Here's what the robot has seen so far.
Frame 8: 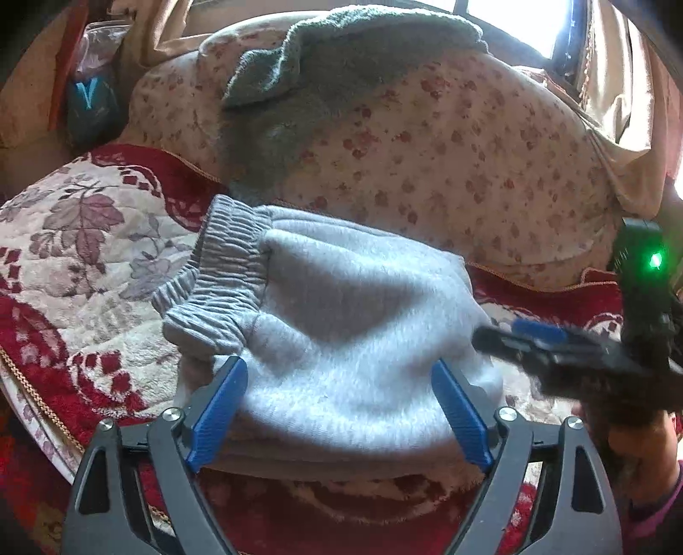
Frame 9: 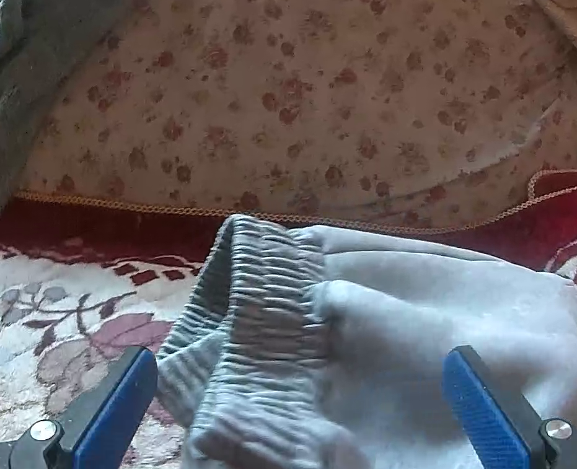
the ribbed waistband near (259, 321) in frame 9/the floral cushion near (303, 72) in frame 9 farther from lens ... the floral cushion
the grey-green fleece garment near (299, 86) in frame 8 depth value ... 398 millimeters
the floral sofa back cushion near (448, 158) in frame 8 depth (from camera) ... 453 millimeters
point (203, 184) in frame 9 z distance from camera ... 483 millimeters
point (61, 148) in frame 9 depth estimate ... 464 millimeters
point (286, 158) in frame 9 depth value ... 488 millimeters
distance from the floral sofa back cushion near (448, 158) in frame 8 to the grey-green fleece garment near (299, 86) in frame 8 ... 332 millimeters
